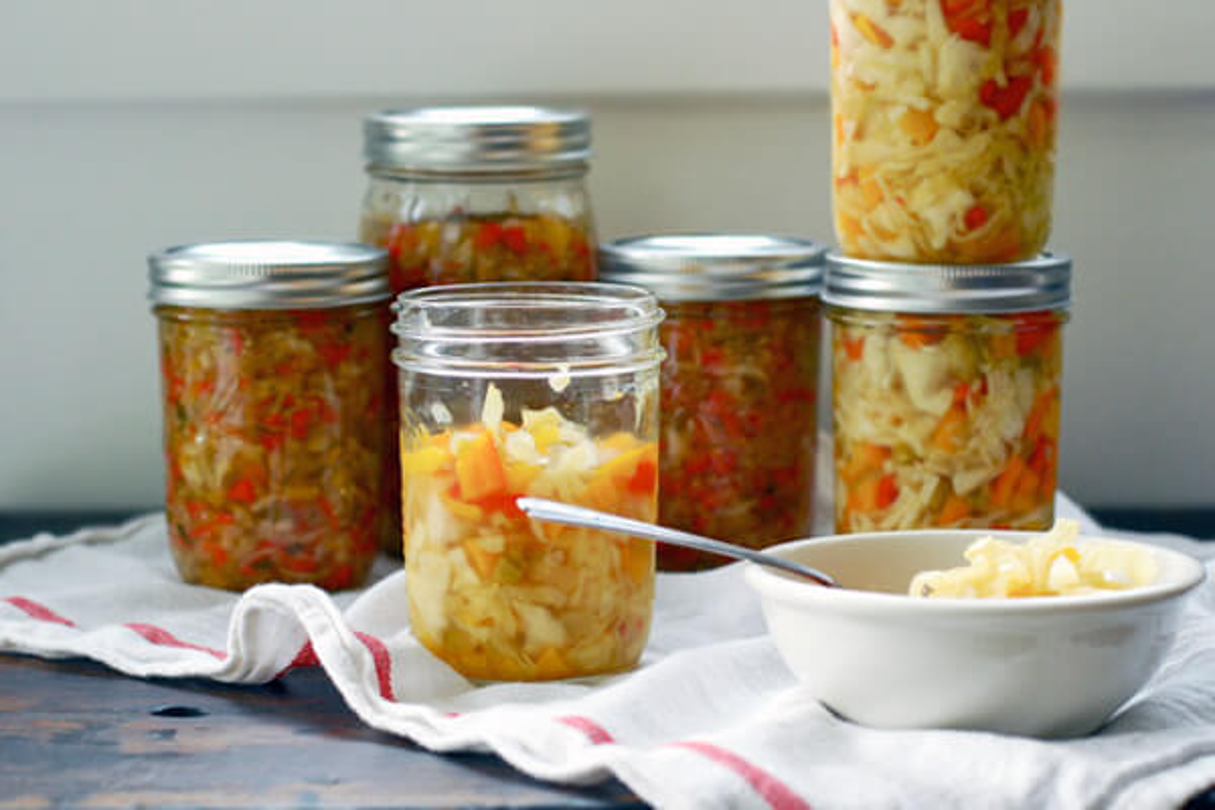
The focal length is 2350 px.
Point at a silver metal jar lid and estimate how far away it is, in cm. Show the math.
Pixel: (948, 286)
Edge pixels: (823, 286), (1070, 286)
Span in pixels = 1070 - 823 = 247 px
Real span ≈ 9.1 cm
Depth = focal length * real span / span in pixels = 2350 * 9.1 / 247 = 86.6 cm
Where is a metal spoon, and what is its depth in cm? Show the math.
Pixel: (661, 535)
Edge pixels: (515, 503), (835, 584)
Span in pixels = sqrt((835 - 515)^2 + (584 - 503)^2) = 330 px
Real span ≈ 10.6 cm
Depth = focal length * real span / span in pixels = 2350 * 10.6 / 330 = 75.5 cm
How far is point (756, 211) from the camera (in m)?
1.06
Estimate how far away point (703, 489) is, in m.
0.92
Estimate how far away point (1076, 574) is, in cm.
74.5
